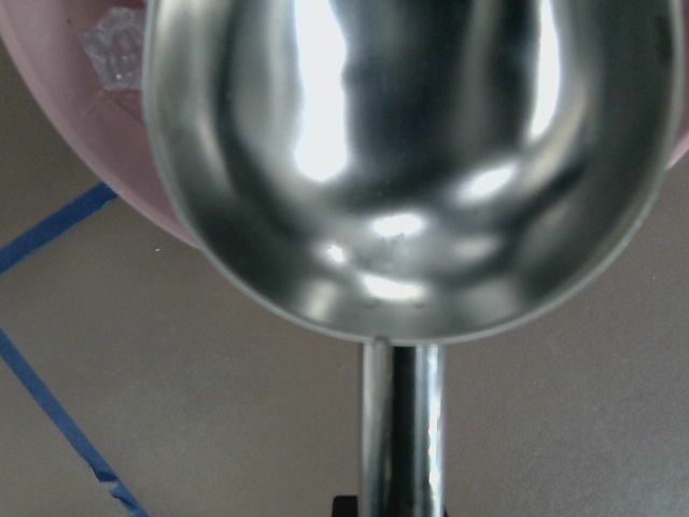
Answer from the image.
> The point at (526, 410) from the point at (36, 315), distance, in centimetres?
24.9
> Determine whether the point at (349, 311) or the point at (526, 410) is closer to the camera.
point at (349, 311)
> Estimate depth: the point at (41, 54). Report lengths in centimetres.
13.1
